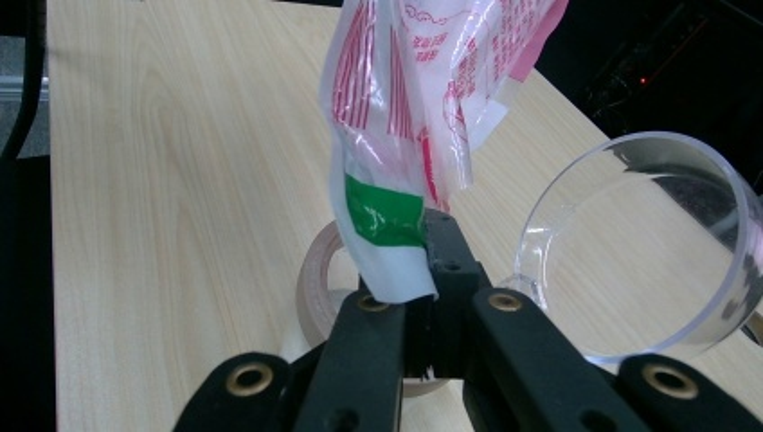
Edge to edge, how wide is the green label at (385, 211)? That'd be about 1.1 centimetres.
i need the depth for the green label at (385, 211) Roughly 8.1 centimetres.
